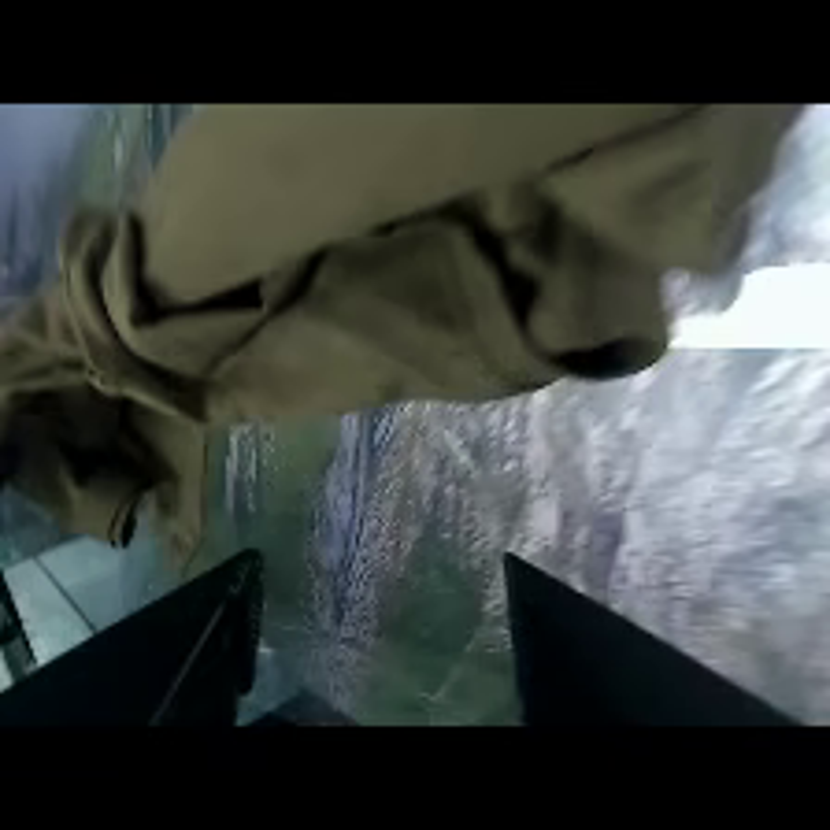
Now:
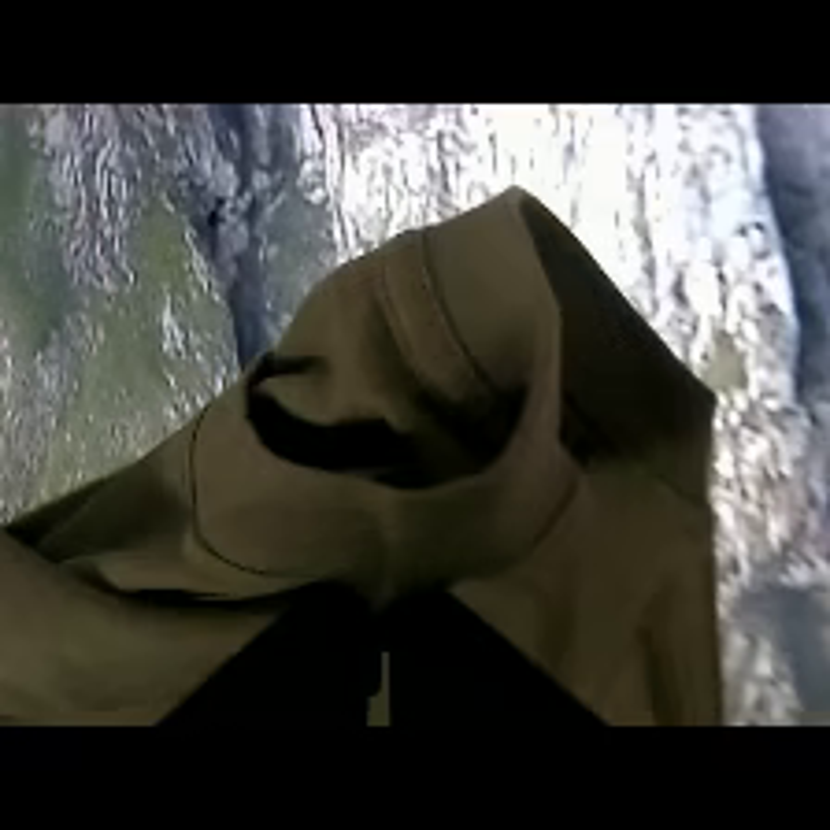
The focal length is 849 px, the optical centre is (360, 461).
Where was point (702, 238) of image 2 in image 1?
out of view
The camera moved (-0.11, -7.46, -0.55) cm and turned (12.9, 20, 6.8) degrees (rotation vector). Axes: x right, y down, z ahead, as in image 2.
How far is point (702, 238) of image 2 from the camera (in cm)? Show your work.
In image 1: out of view, so can't triangulate
Depth by eye ~ 20.9 cm
